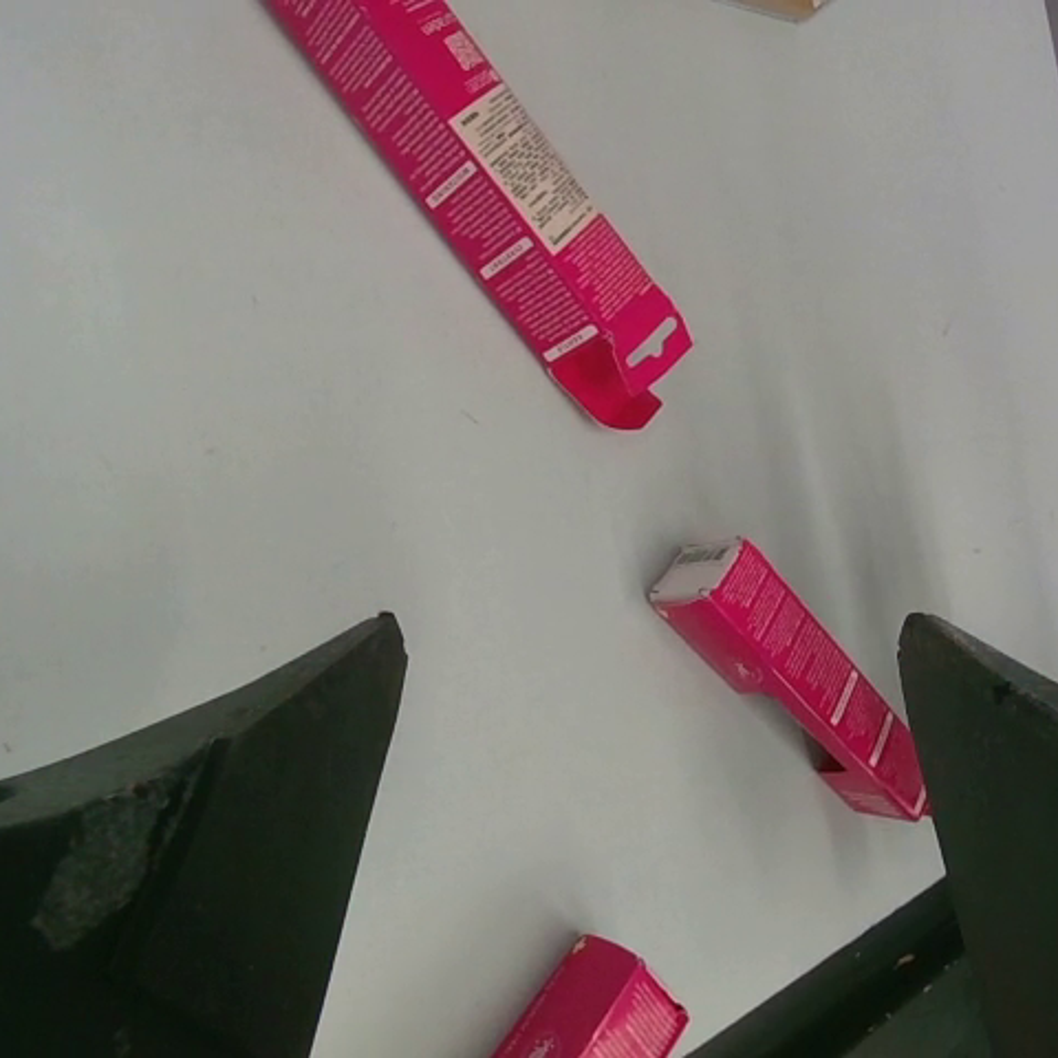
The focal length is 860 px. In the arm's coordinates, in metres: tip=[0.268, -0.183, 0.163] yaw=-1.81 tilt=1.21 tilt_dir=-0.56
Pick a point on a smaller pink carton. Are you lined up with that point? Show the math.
Smaller pink carton: pixel (602, 1008)
Spot straight below the gripper: (337, 675)
Gap right in the image: about 0.082 m
Gap up in the image: about -0.105 m
Image right, in the arm's axes = (cos(yaw), sin(yaw)) = (cos(-1.81), sin(-1.81)) = (-0.237, -0.972)
Image up, in the arm's axes = (-sin(yaw), cos(yaw)) = (0.972, -0.237)
Move = gap right * image right + gap up * image up = 0.082 * (-0.237, -0.972) + (-0.105) * (0.972, -0.237) = (-0.121, -0.055) m
New position = tip + move = (0.268, -0.183) + (-0.121, -0.055) = (0.147, -0.238) m
Distance to move = sqrt((-0.121)^2 + (-0.055)^2) = 0.133 m
Lined up (within 0.02 m)? 0.133 >= 0.02, so no
